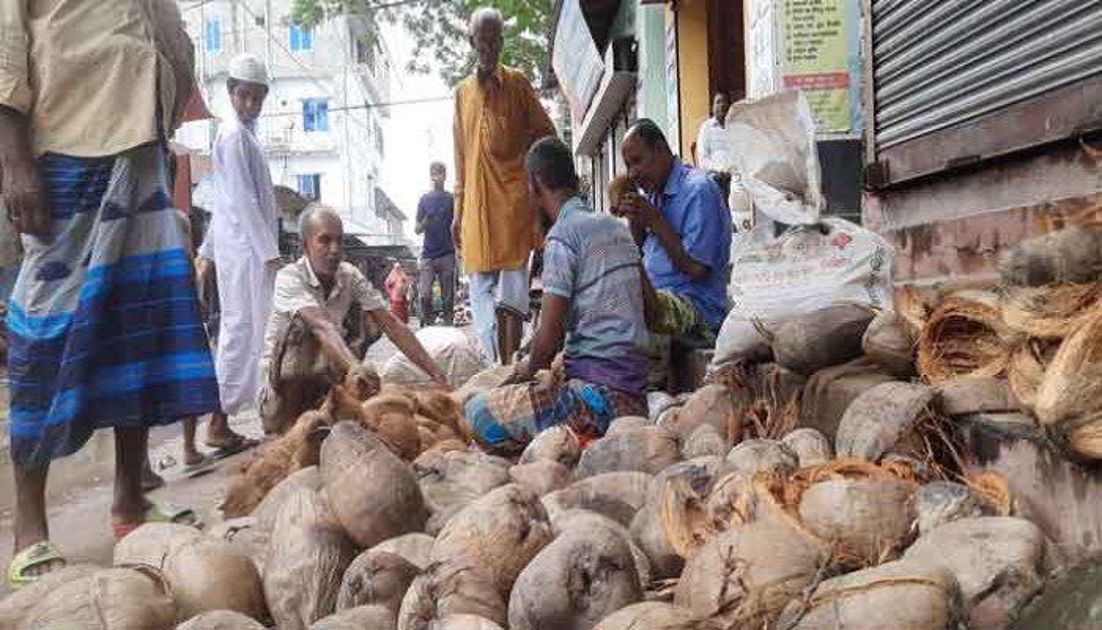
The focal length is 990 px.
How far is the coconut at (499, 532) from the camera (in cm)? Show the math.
Opposite edges: (523, 485), (458, 565)
Actual size: about 23.8 cm
Size in pixels = sqrt((523 - 458)^2 + (565 - 485)^2) = 103 px
Depth = focal length * actual size / size in pixels = 990 * 23.8 / 103 = 228.8 cm
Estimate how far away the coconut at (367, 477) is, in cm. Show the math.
Opposite edges: (343, 421), (385, 540)
Actual size: about 33.8 cm
Size in pixels = sqrt((385 - 343)^2 + (540 - 421)^2) = 126 px
Depth = focal length * actual size / size in pixels = 990 * 33.8 / 126 = 265.6 cm
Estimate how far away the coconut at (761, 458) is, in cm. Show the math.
Opposite edges: (725, 456), (796, 457)
Actual size: about 18.8 cm
Size in pixels = sqrt((796 - 725)^2 + (457 - 456)^2) = 71 px
Depth = focal length * actual size / size in pixels = 990 * 18.8 / 71 = 262.1 cm
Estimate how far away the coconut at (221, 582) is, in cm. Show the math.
Opposite edges: (165, 576), (260, 576)
Actual size: about 23.6 cm
Size in pixels = 260 - 165 = 95 px
Depth = focal length * actual size / size in pixels = 990 * 23.6 / 95 = 245.9 cm
